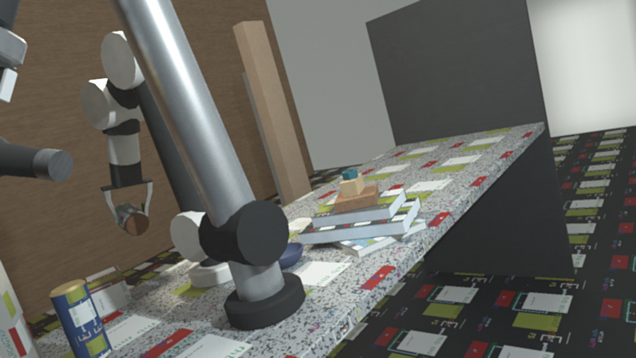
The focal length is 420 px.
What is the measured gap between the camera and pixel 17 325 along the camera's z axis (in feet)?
2.25

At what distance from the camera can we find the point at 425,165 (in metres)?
1.45

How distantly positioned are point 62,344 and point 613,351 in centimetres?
148.8

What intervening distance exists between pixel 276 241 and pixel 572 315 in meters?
1.34

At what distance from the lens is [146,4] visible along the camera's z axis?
22.13 inches

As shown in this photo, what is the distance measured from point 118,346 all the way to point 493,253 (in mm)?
1630

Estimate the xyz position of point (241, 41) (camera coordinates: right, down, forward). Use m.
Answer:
(-0.347, -0.624, 1.927)

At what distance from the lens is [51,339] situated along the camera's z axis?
0.84 metres

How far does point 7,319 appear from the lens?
2.199ft

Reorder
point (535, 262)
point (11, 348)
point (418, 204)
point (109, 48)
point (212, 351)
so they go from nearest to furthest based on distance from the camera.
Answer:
point (212, 351) → point (11, 348) → point (109, 48) → point (418, 204) → point (535, 262)

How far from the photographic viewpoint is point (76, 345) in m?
0.67

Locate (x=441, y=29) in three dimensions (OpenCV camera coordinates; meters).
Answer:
(0.505, -0.613, 1.740)

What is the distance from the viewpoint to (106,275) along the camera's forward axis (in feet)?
2.98

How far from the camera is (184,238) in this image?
2.908ft

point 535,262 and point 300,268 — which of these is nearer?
point 300,268

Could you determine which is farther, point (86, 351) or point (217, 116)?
point (86, 351)

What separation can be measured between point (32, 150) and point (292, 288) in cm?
41.3
